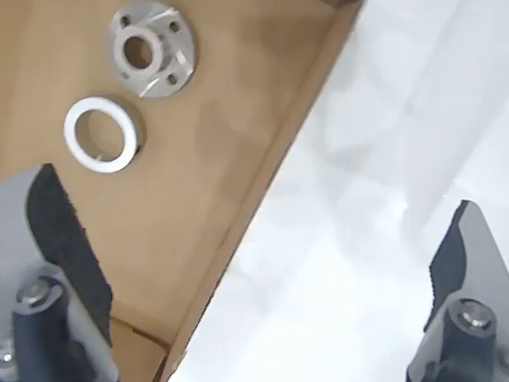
[request] Can I get the width of the metal flanged hub?
A: 4.7 centimeters
B: 8.8 centimeters
[reply] A: 4.7 centimeters
[request] Please give distance of the cardboard box at pixel (205, 18) from the metal flanged hub at pixel (153, 46).
A: 1.8 centimeters
B: 0.5 centimeters
C: 1.0 centimeters
D: 3.5 centimeters
[reply] D: 3.5 centimeters
